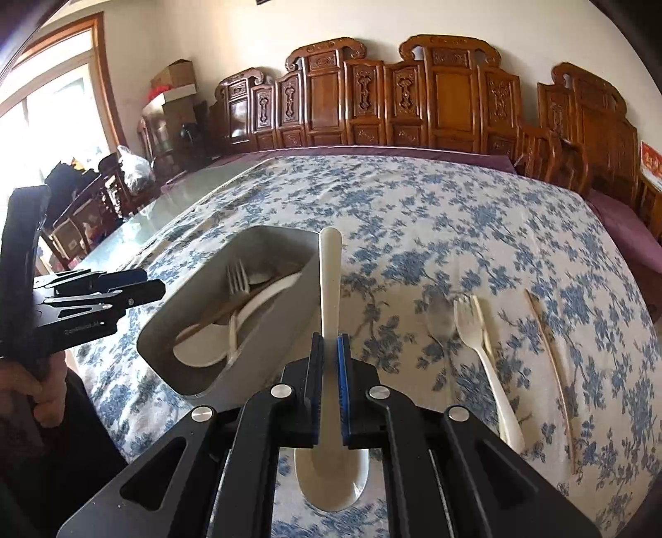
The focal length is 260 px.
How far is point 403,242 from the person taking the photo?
33.2 cm

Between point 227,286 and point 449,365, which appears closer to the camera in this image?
point 449,365

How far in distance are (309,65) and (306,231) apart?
57.93 inches

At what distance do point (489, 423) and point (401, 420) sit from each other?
14.9 cm

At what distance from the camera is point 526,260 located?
26.7 cm

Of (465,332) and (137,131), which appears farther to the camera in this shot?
(137,131)

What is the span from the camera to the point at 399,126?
109.9 centimetres

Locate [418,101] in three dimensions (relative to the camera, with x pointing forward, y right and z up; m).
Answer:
(0.988, 0.443, 0.886)

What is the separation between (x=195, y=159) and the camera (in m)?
1.601

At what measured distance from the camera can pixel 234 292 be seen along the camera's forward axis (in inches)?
11.36

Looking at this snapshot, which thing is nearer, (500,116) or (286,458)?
(286,458)

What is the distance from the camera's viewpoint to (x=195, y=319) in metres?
0.259

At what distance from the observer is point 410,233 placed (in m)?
0.345

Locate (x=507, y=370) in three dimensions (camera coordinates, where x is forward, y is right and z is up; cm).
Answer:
(17.5, 15.7, -8.0)

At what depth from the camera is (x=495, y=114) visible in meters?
0.825

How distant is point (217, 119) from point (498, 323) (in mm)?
2180

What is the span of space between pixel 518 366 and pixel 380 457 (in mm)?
145

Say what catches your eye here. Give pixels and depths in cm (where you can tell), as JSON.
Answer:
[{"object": "metal spoon", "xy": [440, 319], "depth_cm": 23.1}, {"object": "white spoon", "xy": [330, 281]}, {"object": "white plastic fork", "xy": [484, 356], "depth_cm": 18.7}, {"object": "chopstick", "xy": [550, 364]}, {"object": "bare glass table strip", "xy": [166, 214]}, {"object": "grey utensil box", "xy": [284, 306], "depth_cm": 21.2}]
